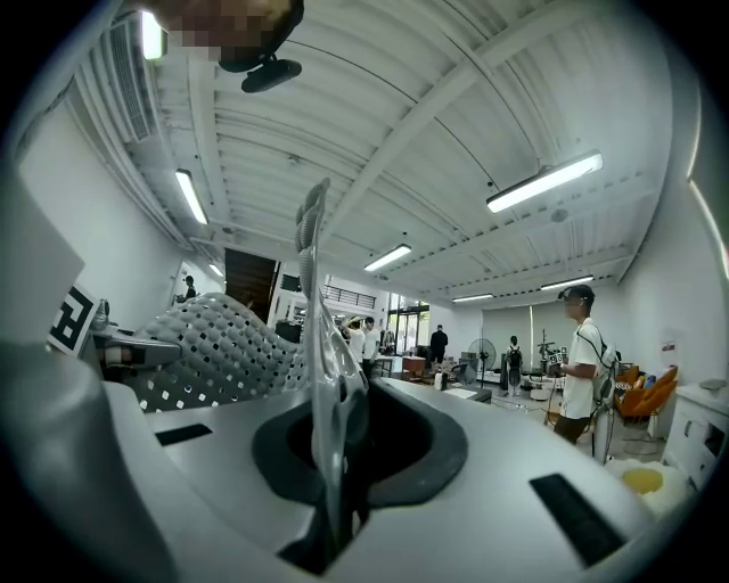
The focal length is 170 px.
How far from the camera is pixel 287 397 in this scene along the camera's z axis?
2.99 inches

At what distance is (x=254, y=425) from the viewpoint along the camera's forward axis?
0.056 meters

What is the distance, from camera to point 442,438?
0.183 feet

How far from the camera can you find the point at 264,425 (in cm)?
5.8
